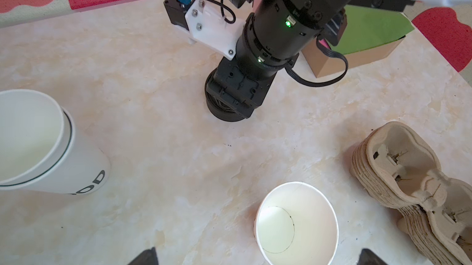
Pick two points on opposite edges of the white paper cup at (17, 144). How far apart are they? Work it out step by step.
Physical size ≈ 9.0 cm
Opposite edges: (17, 89), (17, 183)
Size in the image = 183 - 89 = 94 px
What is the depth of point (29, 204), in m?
0.275
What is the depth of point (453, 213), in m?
0.317
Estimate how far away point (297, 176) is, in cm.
35.0
